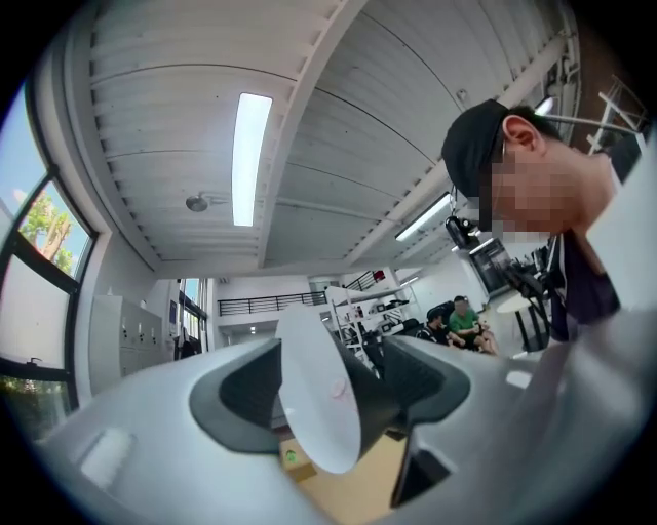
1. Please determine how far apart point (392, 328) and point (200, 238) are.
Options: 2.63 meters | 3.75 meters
3.75 meters
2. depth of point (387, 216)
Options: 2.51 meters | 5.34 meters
2.51 meters
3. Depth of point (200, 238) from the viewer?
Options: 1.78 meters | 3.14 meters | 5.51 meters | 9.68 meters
1.78 meters
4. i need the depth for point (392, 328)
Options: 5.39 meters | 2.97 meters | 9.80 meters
2.97 meters
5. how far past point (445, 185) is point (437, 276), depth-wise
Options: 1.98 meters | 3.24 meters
3.24 meters
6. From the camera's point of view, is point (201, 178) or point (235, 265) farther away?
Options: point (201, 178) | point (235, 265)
point (235, 265)
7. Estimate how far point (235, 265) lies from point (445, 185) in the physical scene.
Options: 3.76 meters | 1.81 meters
3.76 meters
